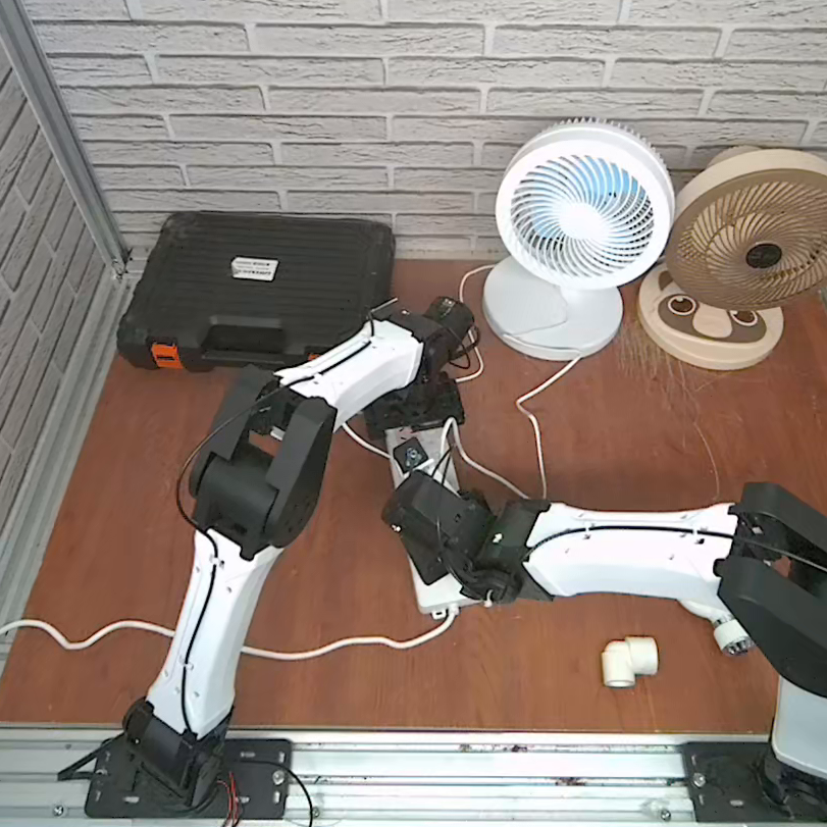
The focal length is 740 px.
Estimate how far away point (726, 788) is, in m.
0.749
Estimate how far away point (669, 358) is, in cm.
110.6
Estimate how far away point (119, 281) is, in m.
1.241
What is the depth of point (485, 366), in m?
1.083
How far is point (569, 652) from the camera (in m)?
0.837
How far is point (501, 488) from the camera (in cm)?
95.1
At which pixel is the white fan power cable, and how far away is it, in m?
(532, 389), 1.052 m
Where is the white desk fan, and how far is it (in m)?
(583, 210), 0.905 m
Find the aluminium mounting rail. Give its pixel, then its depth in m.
(408, 786), 0.777 m
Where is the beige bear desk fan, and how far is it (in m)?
(759, 236), 0.921 m
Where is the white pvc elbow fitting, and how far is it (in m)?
(622, 660), 0.809 m
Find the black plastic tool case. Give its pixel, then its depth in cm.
(217, 293), 108.8 cm
